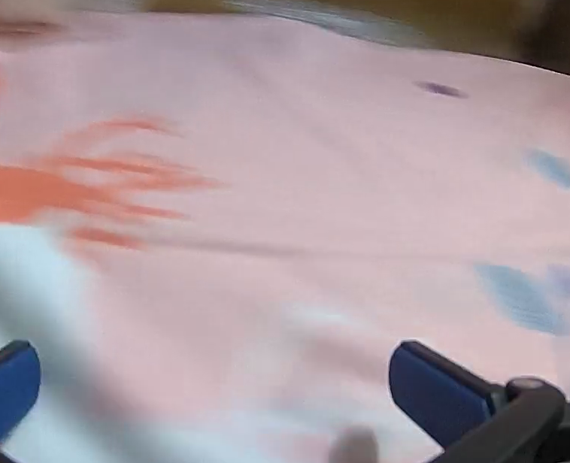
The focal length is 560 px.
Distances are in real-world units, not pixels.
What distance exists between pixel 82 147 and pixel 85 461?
151 mm

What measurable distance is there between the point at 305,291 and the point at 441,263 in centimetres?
6.5

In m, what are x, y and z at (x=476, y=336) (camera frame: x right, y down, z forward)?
(0.072, 0.039, 0.198)

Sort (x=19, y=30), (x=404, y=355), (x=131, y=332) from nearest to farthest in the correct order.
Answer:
(x=404, y=355) → (x=131, y=332) → (x=19, y=30)

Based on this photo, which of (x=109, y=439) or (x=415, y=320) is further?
(x=415, y=320)

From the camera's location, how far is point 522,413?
8.6 cm

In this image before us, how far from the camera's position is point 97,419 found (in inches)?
5.51

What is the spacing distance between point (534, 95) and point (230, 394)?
374mm

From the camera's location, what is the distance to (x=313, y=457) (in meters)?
0.15

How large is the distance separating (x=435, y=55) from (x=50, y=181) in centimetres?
34.4

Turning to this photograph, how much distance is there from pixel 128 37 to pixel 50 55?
57mm

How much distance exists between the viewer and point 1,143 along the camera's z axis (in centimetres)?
22.4

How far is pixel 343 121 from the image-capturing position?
12.14 inches

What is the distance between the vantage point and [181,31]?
36.1 cm

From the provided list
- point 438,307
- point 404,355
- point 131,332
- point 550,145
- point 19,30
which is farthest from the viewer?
point 550,145

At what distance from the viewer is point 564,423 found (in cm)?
8.8

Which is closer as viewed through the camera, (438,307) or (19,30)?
(438,307)

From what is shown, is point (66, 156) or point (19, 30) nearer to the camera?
point (66, 156)

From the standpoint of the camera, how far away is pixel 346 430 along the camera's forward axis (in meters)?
0.16

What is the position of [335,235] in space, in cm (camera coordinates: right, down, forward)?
(2.1, 0.2, 22.6)

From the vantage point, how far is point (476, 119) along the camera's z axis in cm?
35.6

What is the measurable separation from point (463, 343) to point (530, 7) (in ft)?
1.40

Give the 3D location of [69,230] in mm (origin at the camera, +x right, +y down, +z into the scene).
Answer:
(-78, 0, 193)
